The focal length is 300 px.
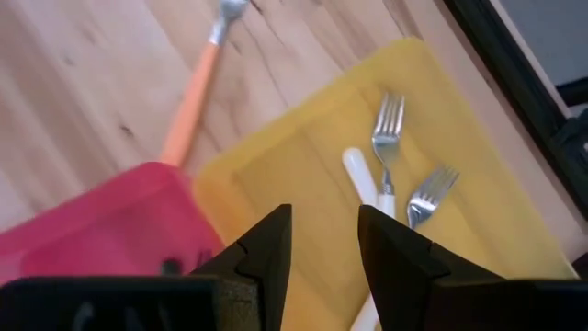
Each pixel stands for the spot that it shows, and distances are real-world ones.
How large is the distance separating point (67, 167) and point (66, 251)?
0.069m

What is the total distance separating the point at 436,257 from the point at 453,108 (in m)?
0.233

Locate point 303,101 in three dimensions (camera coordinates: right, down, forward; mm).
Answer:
(6, -56, 258)

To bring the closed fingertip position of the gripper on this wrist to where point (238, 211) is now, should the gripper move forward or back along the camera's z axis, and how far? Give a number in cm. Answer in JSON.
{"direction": "forward", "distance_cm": 14.3}

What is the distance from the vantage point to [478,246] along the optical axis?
256 mm

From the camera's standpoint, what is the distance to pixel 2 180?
0.245 metres

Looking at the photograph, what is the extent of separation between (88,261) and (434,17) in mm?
365

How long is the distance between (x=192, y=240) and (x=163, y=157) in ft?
0.239

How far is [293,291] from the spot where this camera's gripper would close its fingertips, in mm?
162

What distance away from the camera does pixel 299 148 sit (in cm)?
25.7

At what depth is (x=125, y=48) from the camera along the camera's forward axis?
25.3cm

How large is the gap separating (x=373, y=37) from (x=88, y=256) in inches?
12.06

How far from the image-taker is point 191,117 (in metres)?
0.243

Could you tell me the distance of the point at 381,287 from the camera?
84 mm

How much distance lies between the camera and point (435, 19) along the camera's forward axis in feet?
0.869

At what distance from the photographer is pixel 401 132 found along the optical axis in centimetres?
26.0

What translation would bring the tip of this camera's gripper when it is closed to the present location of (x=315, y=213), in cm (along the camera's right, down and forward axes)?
(0.5, 2.1, 14.6)

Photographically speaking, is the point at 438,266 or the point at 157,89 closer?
the point at 438,266

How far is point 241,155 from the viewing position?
0.254 meters

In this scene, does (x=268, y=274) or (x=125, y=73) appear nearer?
(x=268, y=274)

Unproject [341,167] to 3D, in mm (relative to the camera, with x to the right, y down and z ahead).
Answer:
(38, 1, 258)

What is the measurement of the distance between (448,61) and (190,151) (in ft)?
0.786

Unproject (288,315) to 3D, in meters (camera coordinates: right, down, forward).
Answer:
(-0.007, 0.124, 0.247)

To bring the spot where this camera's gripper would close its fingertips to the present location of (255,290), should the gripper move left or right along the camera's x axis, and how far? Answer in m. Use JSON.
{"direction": "left", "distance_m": 0.018}
